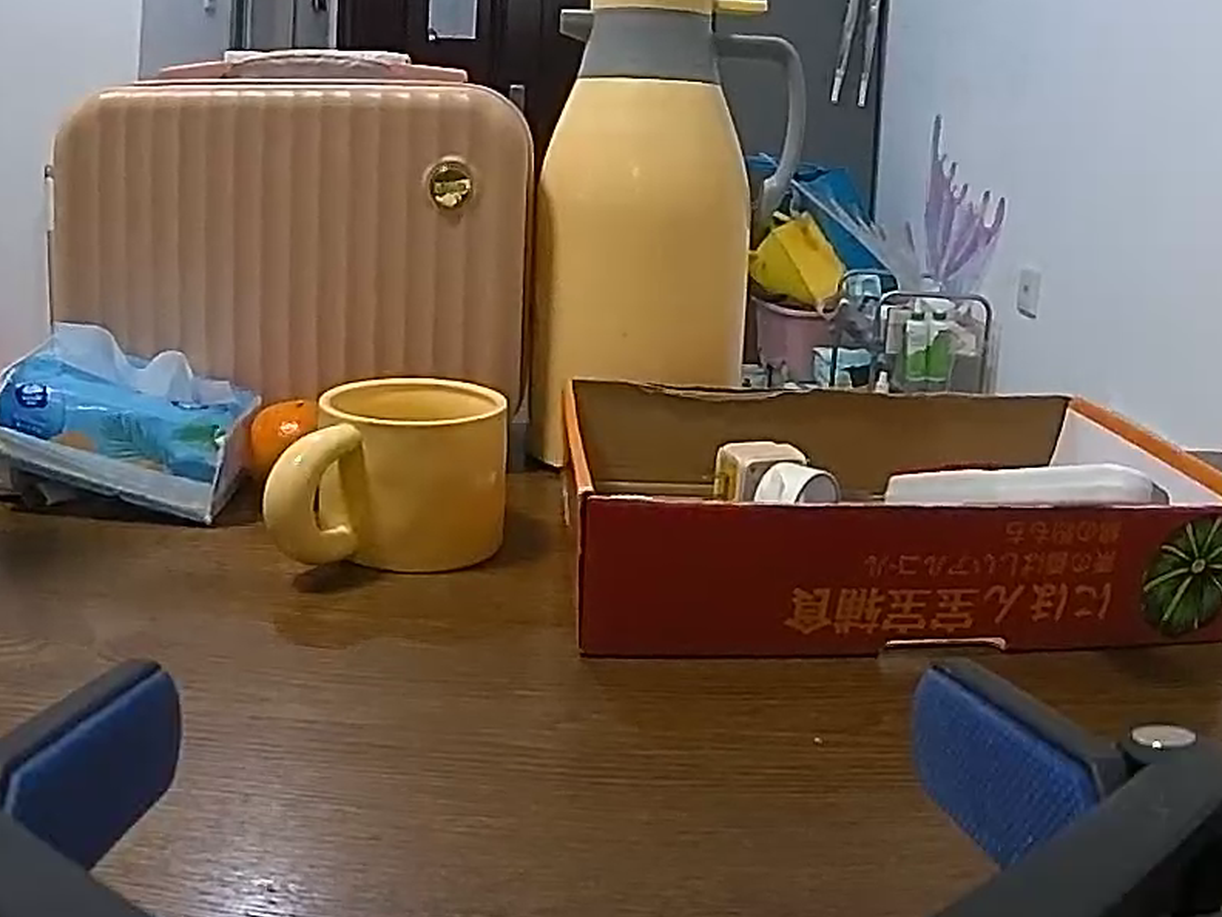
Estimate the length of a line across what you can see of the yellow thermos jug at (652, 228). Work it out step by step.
Actual size ≈ 13.7 cm
Edges: (537, 212), (751, 242)
Size in the image = √((751 − 537)² + (242 − 212)²) = 216 px
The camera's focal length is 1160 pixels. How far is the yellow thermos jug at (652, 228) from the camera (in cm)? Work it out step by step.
Depth = focal length × actual size / size in the image = 1160 × 13.7 / 216 = 73.6 cm
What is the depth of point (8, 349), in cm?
285.8
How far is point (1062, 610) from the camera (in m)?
0.470
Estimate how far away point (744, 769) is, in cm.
38.6
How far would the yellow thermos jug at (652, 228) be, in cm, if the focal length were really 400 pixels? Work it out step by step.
Depth = focal length × actual size / size in the image = 400 × 13.7 / 216 = 25.4 cm
